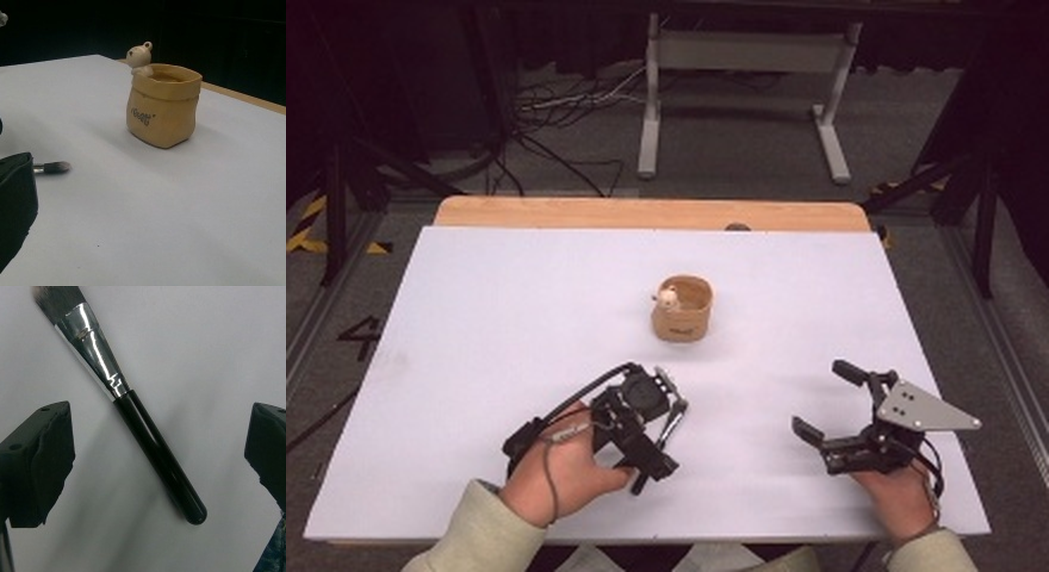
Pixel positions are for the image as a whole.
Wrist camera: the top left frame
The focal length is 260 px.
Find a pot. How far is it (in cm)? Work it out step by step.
Pixel: (163, 107)
Edges: (128, 101), (195, 110)
Size in the image = sqrt((195 - 128)^2 + (110 - 101)^2) = 68 px
True size ≈ 7.6 cm
Depth = focal length * true size / size in the image = 260 * 7.6 / 68 = 29.1 cm
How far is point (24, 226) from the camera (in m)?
0.078
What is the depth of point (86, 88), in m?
0.468
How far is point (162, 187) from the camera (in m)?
0.240
